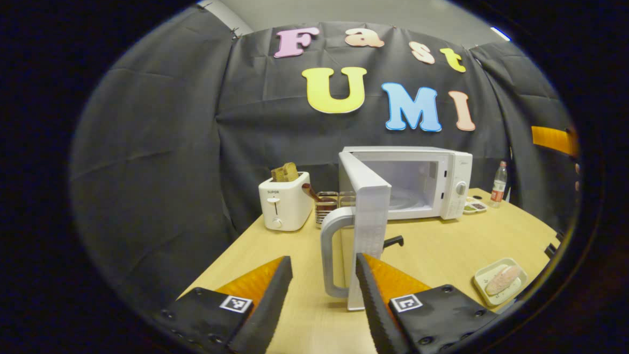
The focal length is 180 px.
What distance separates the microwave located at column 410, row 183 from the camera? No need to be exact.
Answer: Looks like 0.64 m.
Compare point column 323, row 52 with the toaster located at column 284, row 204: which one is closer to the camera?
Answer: That would be the toaster located at column 284, row 204.
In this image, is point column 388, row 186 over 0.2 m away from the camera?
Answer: no
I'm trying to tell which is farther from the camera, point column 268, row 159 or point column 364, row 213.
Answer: It's point column 268, row 159.
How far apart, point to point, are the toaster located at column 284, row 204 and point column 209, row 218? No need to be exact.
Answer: Estimated: 0.51 m.
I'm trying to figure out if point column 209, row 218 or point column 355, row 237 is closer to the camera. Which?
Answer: It's point column 355, row 237.
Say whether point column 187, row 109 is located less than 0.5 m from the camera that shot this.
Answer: no
